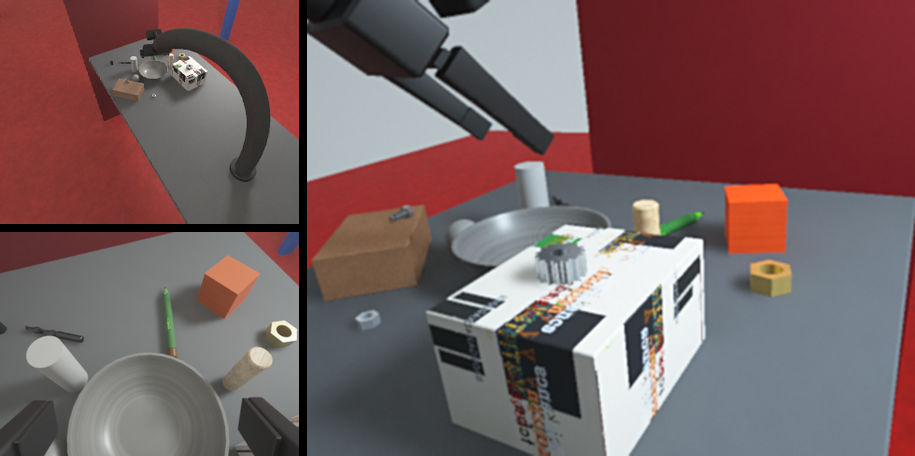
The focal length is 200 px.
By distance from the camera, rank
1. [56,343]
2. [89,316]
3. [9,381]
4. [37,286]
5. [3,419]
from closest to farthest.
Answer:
1. [56,343]
2. [3,419]
3. [9,381]
4. [89,316]
5. [37,286]

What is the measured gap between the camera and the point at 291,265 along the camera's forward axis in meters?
1.559

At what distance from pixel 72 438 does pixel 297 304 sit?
36.4 centimetres

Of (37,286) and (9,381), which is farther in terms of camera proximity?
(37,286)

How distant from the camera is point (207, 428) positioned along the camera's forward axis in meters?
0.202

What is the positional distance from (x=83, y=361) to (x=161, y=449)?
0.146 meters

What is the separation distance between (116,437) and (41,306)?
9.24 inches

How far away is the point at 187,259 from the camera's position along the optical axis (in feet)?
1.190

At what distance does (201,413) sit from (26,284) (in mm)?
342

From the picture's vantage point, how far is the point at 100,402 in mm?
218

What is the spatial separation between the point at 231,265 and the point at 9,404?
34.3cm

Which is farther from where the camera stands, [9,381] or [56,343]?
[9,381]

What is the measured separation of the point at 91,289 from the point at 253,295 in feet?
0.876

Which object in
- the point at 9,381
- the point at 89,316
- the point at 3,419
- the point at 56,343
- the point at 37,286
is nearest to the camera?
the point at 56,343

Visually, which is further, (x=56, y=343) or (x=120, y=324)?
(x=120, y=324)

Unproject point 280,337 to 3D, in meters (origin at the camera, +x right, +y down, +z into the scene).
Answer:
(0.175, -0.008, 0.260)

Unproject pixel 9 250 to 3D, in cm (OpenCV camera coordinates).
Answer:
(-34.9, -23.2, 48.5)

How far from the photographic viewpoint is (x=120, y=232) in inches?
21.56

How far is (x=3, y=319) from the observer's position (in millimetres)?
299

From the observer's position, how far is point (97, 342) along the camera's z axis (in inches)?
10.95

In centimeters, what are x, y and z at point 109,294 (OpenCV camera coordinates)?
(-6.6, -8.2, 32.2)

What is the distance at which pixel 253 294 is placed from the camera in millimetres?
320

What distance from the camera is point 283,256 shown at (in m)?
1.615
